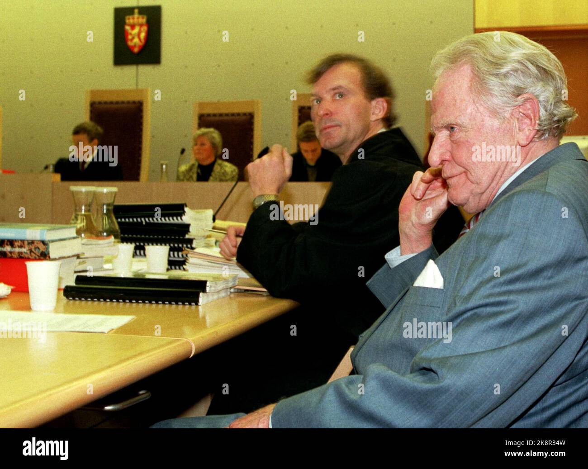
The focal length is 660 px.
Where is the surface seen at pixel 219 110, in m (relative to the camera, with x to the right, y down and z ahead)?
(-0.53, -0.88, 4.71)

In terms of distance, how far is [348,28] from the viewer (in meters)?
5.81

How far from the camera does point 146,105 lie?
452 centimetres

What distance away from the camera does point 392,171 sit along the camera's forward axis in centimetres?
164

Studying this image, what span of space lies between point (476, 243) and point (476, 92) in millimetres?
278

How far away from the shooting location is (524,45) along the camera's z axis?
1031 mm

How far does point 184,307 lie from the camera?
141cm

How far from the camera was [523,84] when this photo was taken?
101cm

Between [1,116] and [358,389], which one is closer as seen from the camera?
[358,389]

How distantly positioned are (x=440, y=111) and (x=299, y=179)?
11.5 ft

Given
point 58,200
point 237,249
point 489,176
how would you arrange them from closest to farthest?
1. point 489,176
2. point 237,249
3. point 58,200

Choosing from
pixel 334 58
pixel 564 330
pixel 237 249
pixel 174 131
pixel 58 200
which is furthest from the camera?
pixel 174 131

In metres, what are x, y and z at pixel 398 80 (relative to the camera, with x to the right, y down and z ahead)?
(0.90, -1.32, 5.71)

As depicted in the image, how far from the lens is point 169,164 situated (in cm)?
625

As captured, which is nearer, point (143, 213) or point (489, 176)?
point (489, 176)

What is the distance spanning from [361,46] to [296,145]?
1440 millimetres

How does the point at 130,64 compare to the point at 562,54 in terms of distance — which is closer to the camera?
the point at 562,54

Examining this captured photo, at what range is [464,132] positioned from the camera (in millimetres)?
1047

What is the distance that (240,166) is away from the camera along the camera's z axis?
473 cm

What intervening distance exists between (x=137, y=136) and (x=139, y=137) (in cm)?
2

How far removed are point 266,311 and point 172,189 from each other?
1.58 metres

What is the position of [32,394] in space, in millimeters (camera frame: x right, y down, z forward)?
(-290, 178, 737)

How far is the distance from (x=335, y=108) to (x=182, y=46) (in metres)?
4.60
